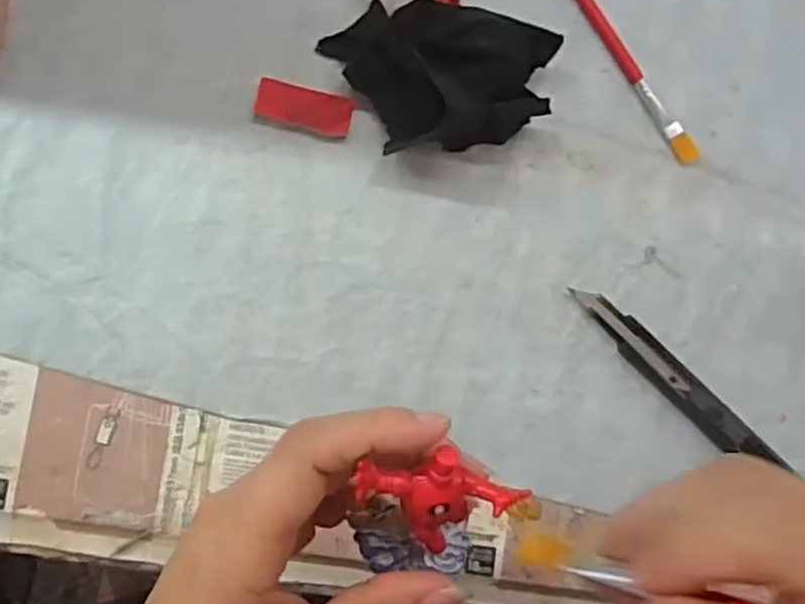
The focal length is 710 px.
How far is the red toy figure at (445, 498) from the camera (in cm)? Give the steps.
Edge pixels: (353, 498), (531, 498)
Actual size ≈ 5.4 cm
Apparent size = 531 - 353 = 178 px
Depth = focal length × actual size / apparent size = 710 × 5.4 / 178 = 21.5 cm
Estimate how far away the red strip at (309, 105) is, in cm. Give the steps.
Edge pixels: (255, 98), (351, 121)
Actual size ≈ 4.5 cm
Apparent size = √((351 - 255)² + (121 - 98)²) = 99 px
Depth = focal length × actual size / apparent size = 710 × 4.5 / 99 = 32.3 cm
